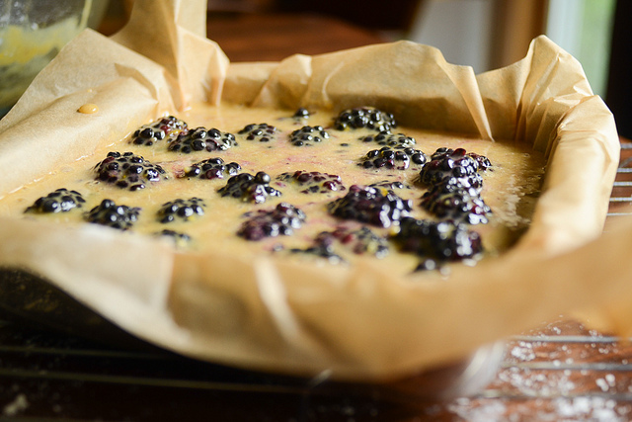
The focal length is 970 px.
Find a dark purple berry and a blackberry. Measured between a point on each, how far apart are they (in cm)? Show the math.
Dark purple berry: pixel (370, 207), depth ≈ 30.8 cm
Blackberry: pixel (437, 240), depth ≈ 28.3 cm
Gap across the image ≈ 2.1 cm
Depth gap = 30.8 - 28.3 = 2.5 cm
Total distance = √(gap across the image² + depth gap²) = √(2.1² + 2.5²) = 3.3 cm
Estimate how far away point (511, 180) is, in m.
0.347
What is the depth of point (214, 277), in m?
0.248
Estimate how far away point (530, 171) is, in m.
0.356
